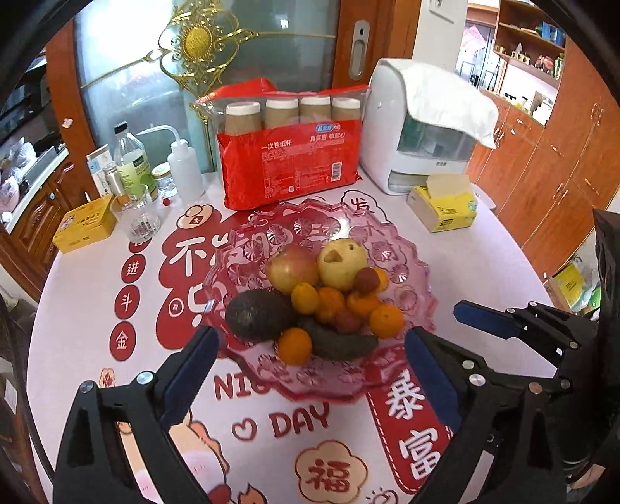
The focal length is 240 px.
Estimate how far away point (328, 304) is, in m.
0.28
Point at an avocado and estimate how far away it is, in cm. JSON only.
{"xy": [258, 314], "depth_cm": 21.9}
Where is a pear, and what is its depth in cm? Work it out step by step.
Pixel: (343, 262)
Opposite edges: (324, 285), (355, 241)
Size in pixels = sqrt((355 - 324)^2 + (285 - 241)^2) = 54 px
Actual size ≈ 6.8 cm
Distance from the camera = focal length * actual size / size in pixels = 240 * 6.8 / 54 = 30.2 cm
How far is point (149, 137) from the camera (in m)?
0.37
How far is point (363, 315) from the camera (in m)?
0.28
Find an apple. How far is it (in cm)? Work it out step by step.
Pixel: (293, 268)
Opposite edges: (266, 277), (317, 259)
Size in pixels = sqrt((317 - 266)^2 + (277 - 259)^2) = 54 px
Actual size ≈ 6.7 cm
Distance from the camera = focal length * actual size / size in pixels = 240 * 6.7 / 54 = 29.8 cm
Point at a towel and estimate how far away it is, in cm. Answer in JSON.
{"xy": [445, 97], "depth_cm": 30.2}
